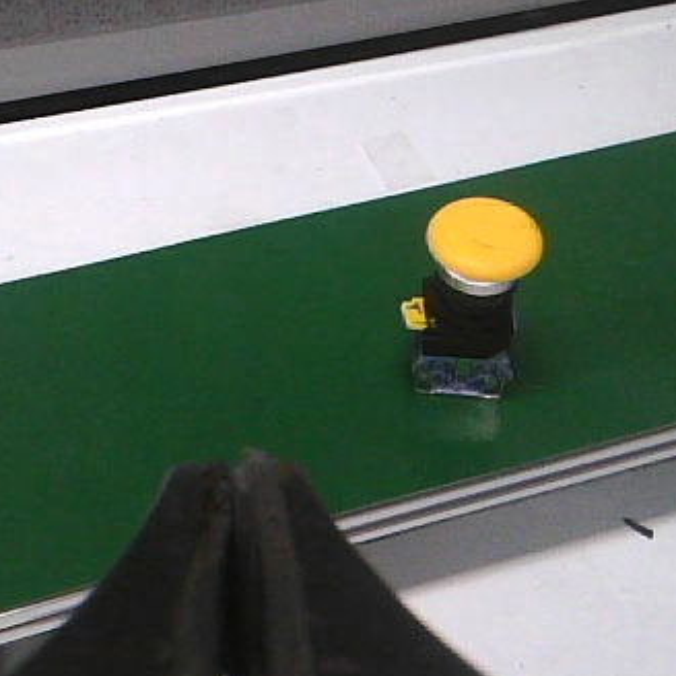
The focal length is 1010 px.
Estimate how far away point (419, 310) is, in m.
0.380
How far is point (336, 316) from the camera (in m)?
0.411
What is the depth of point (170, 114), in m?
0.614
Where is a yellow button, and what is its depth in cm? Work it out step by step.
Location: (483, 240)
Edge pixels: (427, 240), (543, 240)
Size in pixels = 543 − 427 = 116 px
Physical size ≈ 3.8 cm
Depth = focal length × physical size / size in pixels = 1010 × 3.8 / 116 = 33.1 cm
